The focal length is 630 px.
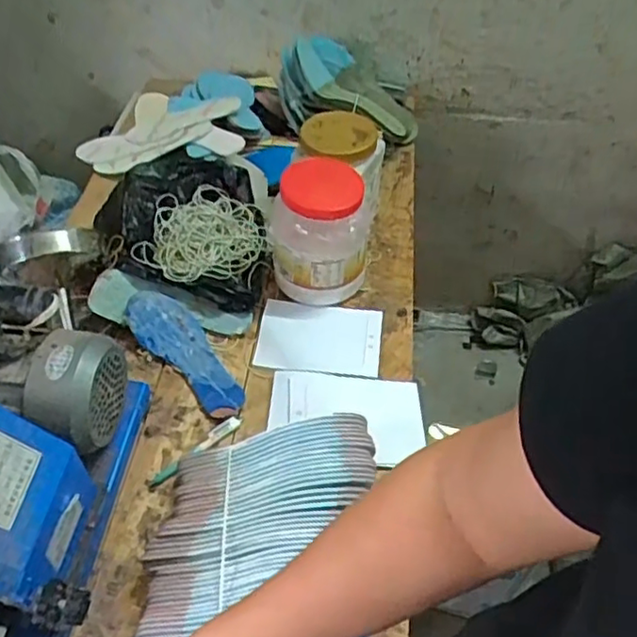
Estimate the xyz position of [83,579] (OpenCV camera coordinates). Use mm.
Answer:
(-253, 281, 680)

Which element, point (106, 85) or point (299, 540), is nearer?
point (299, 540)

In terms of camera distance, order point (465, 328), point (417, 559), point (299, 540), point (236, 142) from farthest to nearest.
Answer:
1. point (465, 328)
2. point (236, 142)
3. point (299, 540)
4. point (417, 559)

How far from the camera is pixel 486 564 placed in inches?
15.57

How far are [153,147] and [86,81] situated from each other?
1.403 feet

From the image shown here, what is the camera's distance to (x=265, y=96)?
127.6cm

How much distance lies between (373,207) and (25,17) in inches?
35.33

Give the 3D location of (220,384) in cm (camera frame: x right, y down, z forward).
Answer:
(-13.5, 9.1, 87.0)

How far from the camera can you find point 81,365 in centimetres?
68.7

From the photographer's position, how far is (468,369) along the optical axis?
1.749m

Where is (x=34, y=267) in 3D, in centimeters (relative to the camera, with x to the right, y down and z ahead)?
(-39.7, -7.2, 88.4)

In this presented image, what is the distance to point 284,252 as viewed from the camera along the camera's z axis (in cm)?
92.3

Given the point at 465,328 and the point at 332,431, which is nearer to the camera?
the point at 332,431

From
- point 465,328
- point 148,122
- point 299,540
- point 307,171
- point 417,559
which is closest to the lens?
point 417,559

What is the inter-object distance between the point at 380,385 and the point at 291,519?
253mm

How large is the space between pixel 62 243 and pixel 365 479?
1.749 feet

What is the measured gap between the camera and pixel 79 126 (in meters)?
1.562

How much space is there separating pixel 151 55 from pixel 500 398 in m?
1.212

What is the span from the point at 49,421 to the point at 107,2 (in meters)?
0.971

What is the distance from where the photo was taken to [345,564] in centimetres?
40.5

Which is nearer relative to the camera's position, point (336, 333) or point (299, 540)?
point (299, 540)

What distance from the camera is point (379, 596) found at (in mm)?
405

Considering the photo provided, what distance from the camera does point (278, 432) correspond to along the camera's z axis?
0.727 meters
